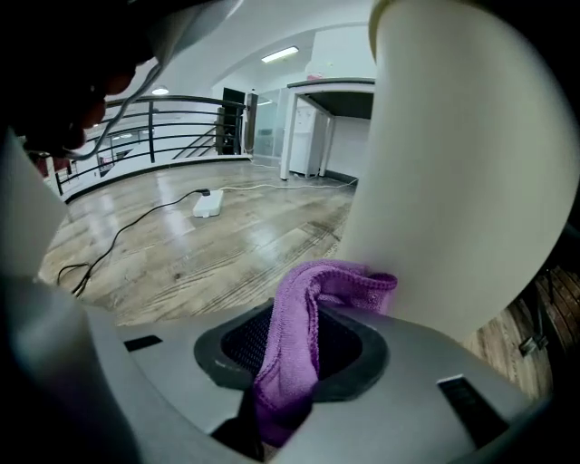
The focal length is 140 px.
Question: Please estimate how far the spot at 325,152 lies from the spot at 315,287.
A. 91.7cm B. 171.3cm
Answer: B

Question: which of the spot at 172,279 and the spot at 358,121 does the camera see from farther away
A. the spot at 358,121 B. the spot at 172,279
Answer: A

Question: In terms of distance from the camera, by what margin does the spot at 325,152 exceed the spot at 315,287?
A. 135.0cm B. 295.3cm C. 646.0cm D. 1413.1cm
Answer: A

